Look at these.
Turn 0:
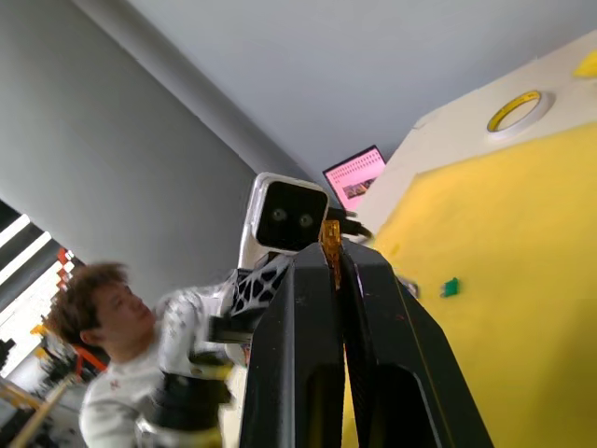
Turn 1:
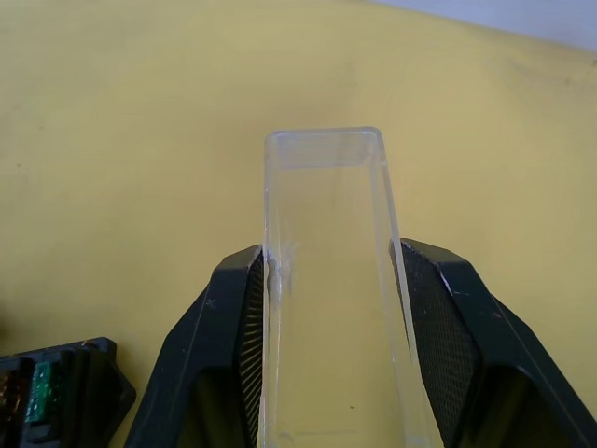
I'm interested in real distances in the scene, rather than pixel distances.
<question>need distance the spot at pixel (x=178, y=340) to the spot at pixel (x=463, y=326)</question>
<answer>48 millimetres.</answer>
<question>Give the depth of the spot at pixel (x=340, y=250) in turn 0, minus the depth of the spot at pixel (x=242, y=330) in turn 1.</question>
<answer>28 millimetres.</answer>
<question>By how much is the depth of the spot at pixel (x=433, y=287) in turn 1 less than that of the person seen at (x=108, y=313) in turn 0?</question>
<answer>795 millimetres.</answer>
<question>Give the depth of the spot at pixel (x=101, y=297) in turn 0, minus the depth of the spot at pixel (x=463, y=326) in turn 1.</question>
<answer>806 millimetres.</answer>
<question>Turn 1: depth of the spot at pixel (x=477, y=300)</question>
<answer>65 millimetres.</answer>
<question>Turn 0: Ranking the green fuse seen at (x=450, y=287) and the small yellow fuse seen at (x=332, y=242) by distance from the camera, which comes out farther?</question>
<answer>The green fuse.</answer>
